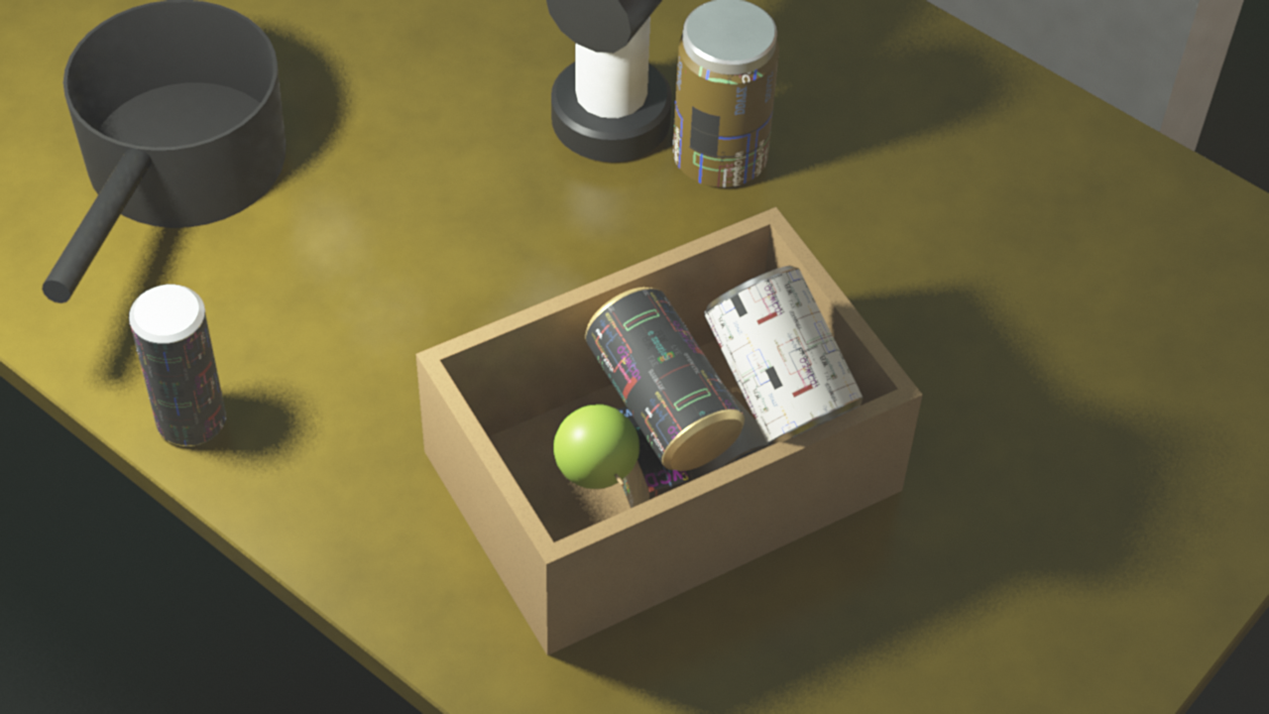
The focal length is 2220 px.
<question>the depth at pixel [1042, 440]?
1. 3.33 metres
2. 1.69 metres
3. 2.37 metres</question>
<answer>2</answer>
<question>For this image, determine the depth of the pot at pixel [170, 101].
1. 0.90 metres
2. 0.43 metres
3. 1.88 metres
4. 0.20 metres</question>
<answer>3</answer>
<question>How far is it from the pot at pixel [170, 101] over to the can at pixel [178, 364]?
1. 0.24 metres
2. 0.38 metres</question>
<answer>2</answer>
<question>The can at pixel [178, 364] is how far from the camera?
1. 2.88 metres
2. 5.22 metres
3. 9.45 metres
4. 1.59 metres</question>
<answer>4</answer>
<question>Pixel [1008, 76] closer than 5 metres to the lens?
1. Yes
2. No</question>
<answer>1</answer>
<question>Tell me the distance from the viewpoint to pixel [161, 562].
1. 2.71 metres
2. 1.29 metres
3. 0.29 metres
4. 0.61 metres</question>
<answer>1</answer>
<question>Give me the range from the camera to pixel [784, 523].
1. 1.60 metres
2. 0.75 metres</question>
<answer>1</answer>
